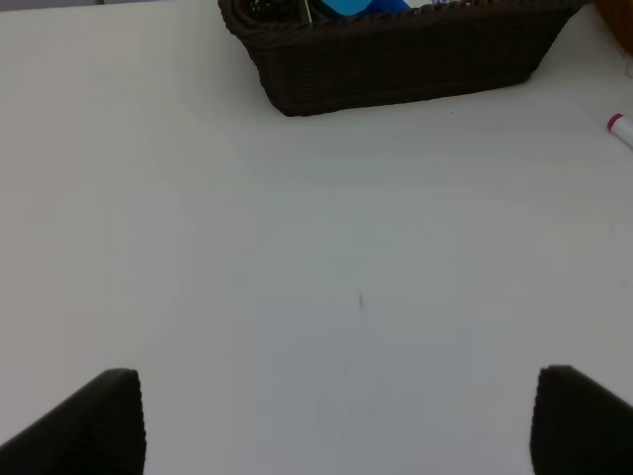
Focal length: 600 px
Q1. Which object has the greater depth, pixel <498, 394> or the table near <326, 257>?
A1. In this photo, of pixel <498, 394> and the table near <326, 257>, the more distant one is the table near <326, 257>.

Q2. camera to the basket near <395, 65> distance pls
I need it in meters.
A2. From the viewpoint of this photo, the basket near <395, 65> is 0.495 meters away.

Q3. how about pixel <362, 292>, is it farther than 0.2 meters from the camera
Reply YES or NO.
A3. YES

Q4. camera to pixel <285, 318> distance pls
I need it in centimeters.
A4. The distance from the camera to pixel <285, 318> is 42.1 centimeters.

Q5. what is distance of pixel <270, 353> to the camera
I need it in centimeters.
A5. Pixel <270, 353> has a depth from the camera of 40.5 centimeters.

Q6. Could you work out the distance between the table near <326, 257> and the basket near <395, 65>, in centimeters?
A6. distance from the table near <326, 257> to the basket near <395, 65> is roughly 17.3 centimeters

